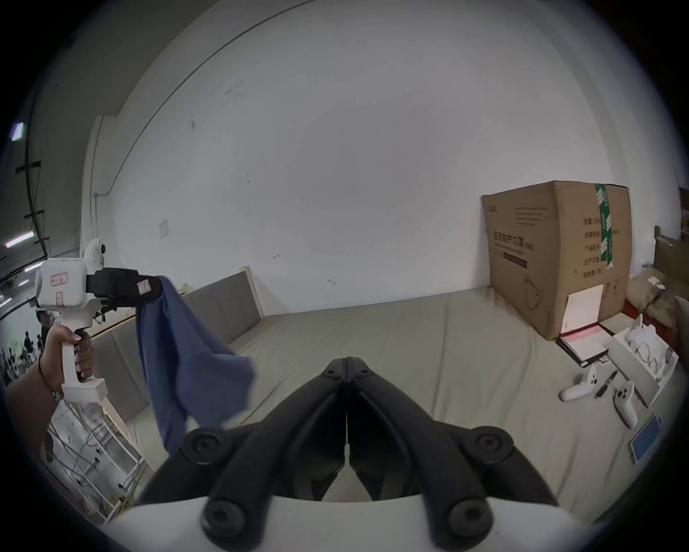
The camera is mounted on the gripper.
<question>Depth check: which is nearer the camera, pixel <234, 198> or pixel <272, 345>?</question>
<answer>Pixel <272, 345></answer>
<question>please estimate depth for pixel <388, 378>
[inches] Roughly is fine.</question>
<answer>Approximately 22 inches</answer>
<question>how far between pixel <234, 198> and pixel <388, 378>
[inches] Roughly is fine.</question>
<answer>Approximately 57 inches</answer>
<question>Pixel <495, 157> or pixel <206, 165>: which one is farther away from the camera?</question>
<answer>Pixel <206, 165></answer>
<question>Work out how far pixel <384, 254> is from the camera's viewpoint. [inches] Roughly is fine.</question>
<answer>Approximately 44 inches</answer>
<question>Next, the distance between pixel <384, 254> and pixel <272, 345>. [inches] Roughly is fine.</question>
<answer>Approximately 30 inches</answer>
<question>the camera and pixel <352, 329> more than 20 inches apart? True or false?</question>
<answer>True</answer>
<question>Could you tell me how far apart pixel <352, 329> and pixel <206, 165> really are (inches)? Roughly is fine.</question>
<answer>Approximately 66 inches</answer>
